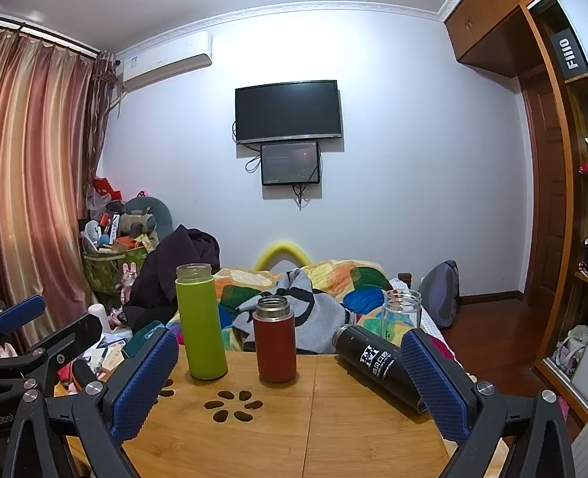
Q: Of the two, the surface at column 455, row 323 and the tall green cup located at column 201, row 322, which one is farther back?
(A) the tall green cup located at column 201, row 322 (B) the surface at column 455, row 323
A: (B) the surface at column 455, row 323
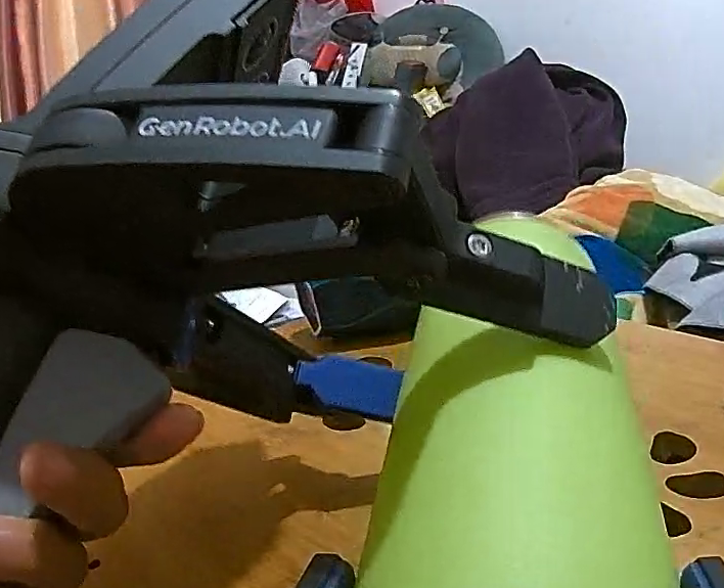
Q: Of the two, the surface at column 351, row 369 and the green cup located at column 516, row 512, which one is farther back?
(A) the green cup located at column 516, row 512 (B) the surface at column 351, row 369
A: (B) the surface at column 351, row 369
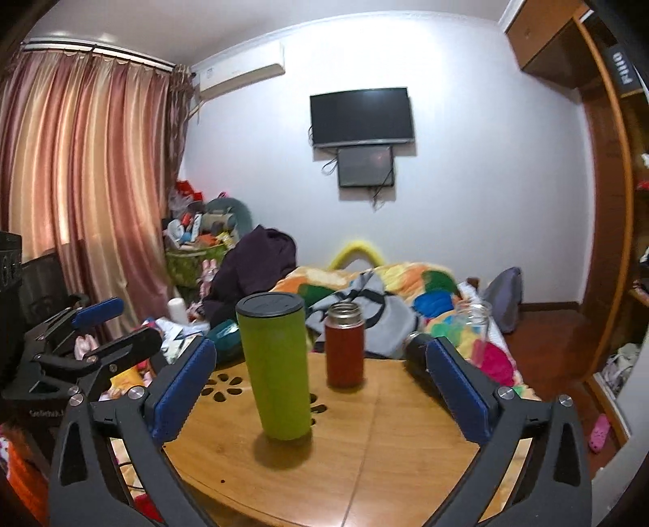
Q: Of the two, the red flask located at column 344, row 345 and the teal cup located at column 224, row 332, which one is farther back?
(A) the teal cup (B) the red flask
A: (A) the teal cup
